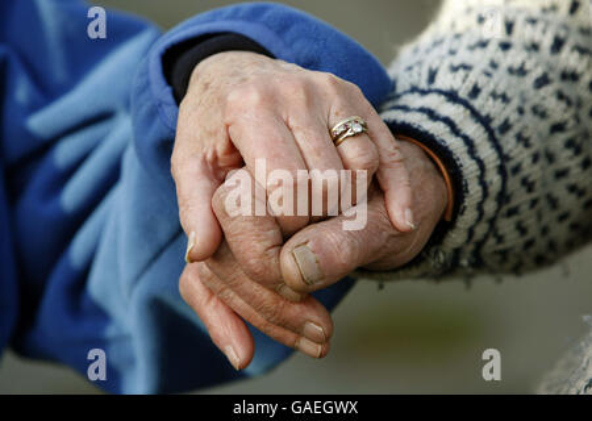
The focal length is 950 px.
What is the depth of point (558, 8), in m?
0.564
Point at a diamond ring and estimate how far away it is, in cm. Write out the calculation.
Position in the image: (347, 129)
Edges: (332, 137), (365, 121)
Size in the image = sqrt((365 - 332)^2 + (137 - 121)^2) = 37 px
Real size ≈ 1.7 cm
Depth = focal length * real size / size in the image = 950 * 1.7 / 37 = 43.6 cm
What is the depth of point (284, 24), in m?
0.503
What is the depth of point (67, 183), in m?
0.618
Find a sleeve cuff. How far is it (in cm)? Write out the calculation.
Position in the image: (463, 171)
Edges: (446, 91), (457, 274)
Size in the image = sqrt((457 - 446)^2 + (274 - 91)^2) = 183 px
Real size ≈ 9.8 cm
Depth = focal length * real size / size in the image = 950 * 9.8 / 183 = 50.9 cm
